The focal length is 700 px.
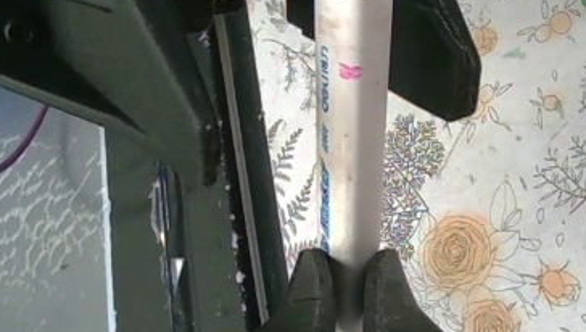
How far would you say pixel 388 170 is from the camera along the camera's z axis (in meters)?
0.390

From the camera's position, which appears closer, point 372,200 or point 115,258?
point 372,200

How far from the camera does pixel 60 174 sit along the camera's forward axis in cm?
60.8

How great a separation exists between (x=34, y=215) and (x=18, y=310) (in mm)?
80

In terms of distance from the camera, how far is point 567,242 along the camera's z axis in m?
0.312

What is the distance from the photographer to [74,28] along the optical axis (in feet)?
0.472

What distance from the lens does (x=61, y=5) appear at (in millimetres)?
147

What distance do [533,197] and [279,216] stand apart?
16.4 cm

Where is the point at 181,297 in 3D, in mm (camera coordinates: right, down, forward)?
(-73, 87, 468)

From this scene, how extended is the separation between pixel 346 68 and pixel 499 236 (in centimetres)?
24.4

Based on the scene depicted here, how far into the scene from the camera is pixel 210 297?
0.452 metres

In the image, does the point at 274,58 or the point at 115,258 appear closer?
the point at 274,58

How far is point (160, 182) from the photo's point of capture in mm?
514

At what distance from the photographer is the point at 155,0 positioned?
11.7 cm

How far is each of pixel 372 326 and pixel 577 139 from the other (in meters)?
0.257

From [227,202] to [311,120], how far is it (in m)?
0.080

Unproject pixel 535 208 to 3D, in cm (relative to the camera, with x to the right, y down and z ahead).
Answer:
(11.7, 2.1, 32.7)

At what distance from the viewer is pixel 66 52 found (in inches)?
5.99

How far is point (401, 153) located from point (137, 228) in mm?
222

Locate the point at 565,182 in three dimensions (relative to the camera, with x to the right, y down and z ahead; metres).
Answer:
(0.130, 0.008, 0.321)

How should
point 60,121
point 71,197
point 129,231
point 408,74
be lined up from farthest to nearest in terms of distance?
point 60,121
point 71,197
point 129,231
point 408,74

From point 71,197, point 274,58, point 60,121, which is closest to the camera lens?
point 274,58

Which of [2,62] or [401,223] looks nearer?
[2,62]
